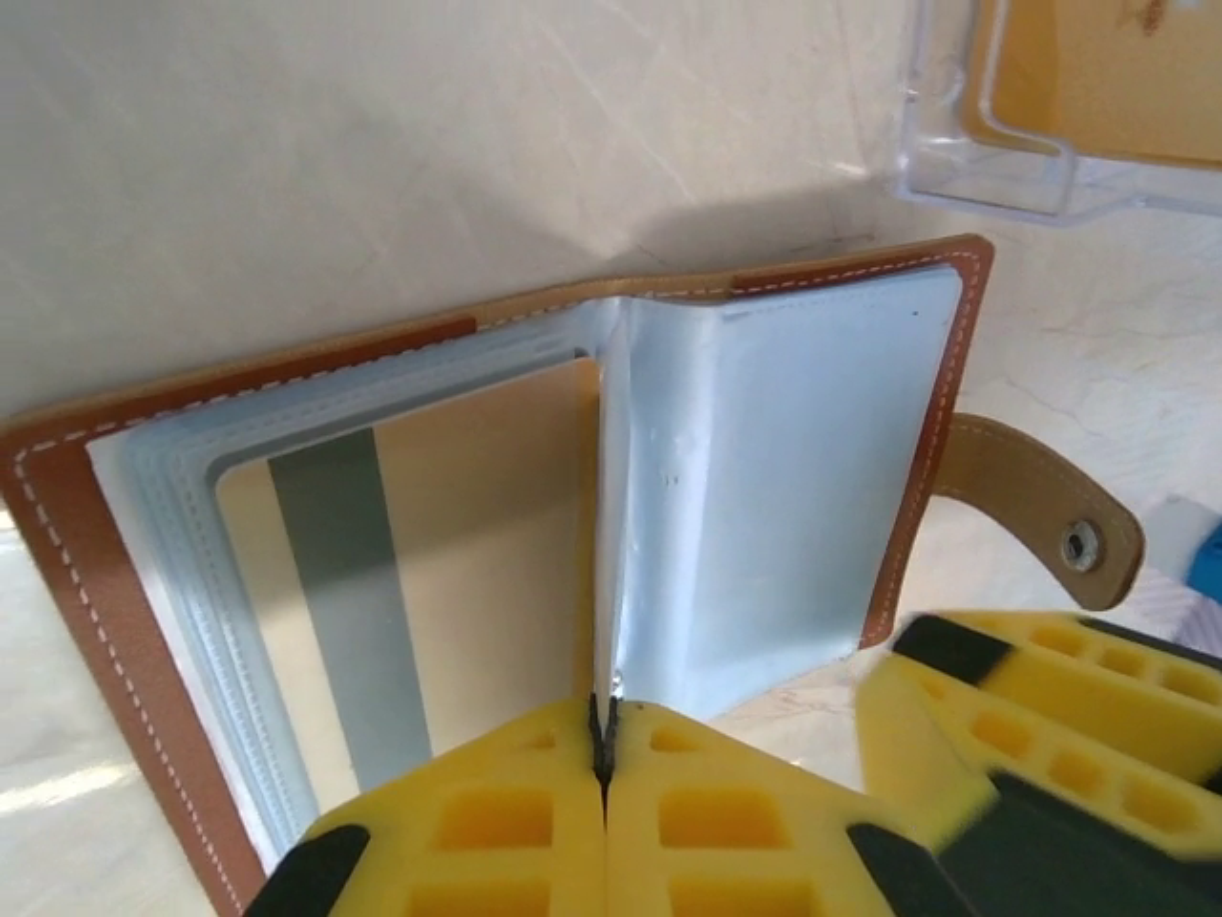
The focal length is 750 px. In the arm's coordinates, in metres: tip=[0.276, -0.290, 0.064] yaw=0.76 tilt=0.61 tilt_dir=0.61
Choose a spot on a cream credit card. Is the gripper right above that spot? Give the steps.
Cream credit card: pixel (476, 554)
Going straight down, the gripper lands at: (459, 572)
Gap right in the image ≈ 0.003 m
Gap up in the image ≈ 0.002 m
Image right, in the arm's axes = (cos(yaw), sin(yaw)) = (cos(0.76), sin(0.76)) = (0.725, 0.689)
Image up, in the arm's axes = (-sin(yaw), cos(yaw)) = (-0.689, 0.725)
Move = gap right × image right + gap up × image up = 0.003 × (0.725, 0.689) + 0.002 × (-0.689, 0.725) = (0.001, 0.004) m
Goal = tip + move = (0.276, -0.290) + (0.001, 0.004) = (0.277, -0.286) m
Distance to move = √(0.001² + 0.004²) = 0.004 m
Lined up (within 0.02 m)? 0.004 < 0.02, so yes
